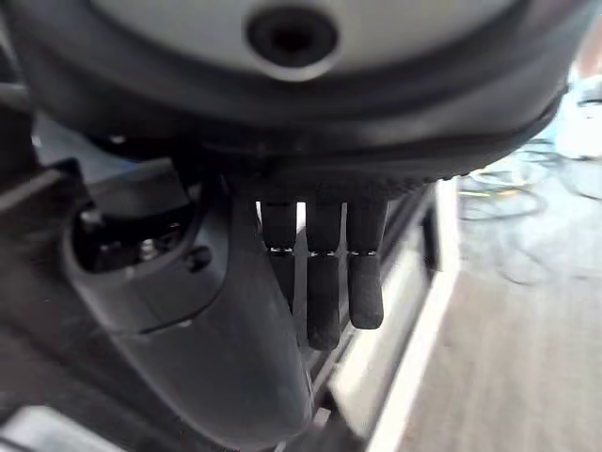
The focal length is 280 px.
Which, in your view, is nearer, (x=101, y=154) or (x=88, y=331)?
(x=101, y=154)

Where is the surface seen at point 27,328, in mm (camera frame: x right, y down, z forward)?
(-138, 46, 143)

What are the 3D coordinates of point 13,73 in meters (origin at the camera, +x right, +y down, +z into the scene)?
(-0.129, -0.073, 0.125)

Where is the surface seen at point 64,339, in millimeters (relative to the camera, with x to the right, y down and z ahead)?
(-130, 57, 155)

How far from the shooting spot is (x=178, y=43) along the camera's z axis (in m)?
0.040

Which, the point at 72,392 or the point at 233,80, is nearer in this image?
the point at 233,80

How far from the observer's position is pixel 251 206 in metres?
0.076

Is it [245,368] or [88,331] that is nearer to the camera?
[245,368]

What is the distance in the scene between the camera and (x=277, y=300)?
8.0 cm

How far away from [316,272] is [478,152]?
0.096 m

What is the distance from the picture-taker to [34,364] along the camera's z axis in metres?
0.147

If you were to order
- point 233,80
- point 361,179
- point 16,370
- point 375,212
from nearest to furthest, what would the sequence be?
point 233,80
point 361,179
point 375,212
point 16,370

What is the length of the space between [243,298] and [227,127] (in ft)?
0.119

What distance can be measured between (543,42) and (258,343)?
0.262 ft

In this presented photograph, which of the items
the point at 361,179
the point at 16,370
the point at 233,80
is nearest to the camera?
the point at 233,80

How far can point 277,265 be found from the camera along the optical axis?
0.452 feet

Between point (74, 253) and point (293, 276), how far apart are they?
100mm

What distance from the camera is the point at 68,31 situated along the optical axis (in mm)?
38

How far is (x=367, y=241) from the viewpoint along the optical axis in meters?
0.132

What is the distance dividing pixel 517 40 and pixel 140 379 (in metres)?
0.234

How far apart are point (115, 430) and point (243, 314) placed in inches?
7.40

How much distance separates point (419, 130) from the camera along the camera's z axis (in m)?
0.056

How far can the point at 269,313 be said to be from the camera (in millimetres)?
74
